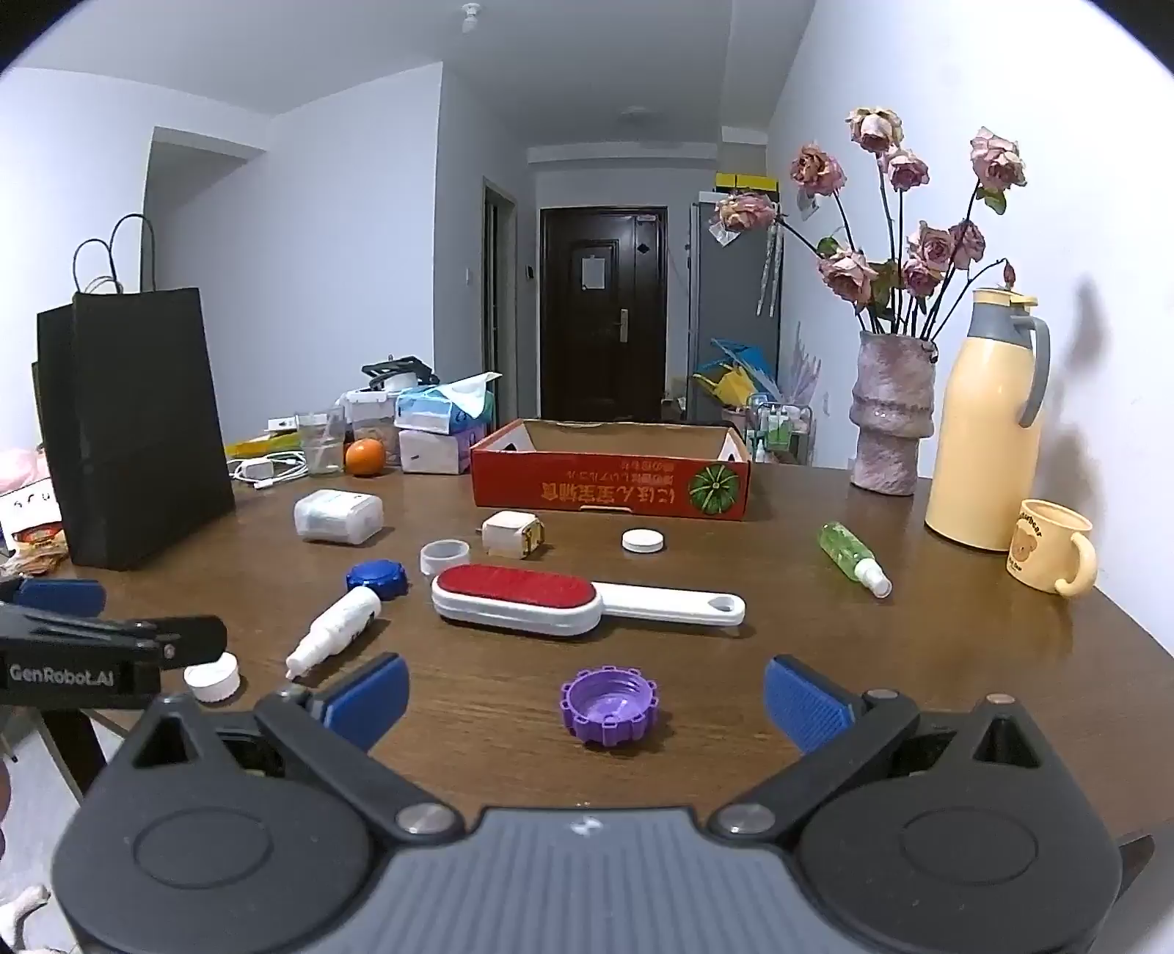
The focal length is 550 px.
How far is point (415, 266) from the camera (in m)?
2.74
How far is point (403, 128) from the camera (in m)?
2.43
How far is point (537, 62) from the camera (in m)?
2.39
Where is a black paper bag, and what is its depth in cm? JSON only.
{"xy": [156, 376], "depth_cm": 50.6}
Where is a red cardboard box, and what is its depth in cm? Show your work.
Position in the image: (532, 465)
Endpoints: (471, 459), (749, 474)
Span in the image = sqrt((749 - 471)**2 + (474 - 459)**2) = 278 px
True span ~ 32.1 cm
Distance from the camera = focal length * true span / span in the image = 550 * 32.1 / 278 = 63.5 cm
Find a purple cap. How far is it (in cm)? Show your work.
Position in the image: (609, 707)
Endpoints: (562, 715), (658, 697)
Span in the image = sqrt((658 - 562)**2 + (715 - 697)**2) = 98 px
True span ~ 5.3 cm
Distance from the camera = focal length * true span / span in the image = 550 * 5.3 / 98 = 29.7 cm
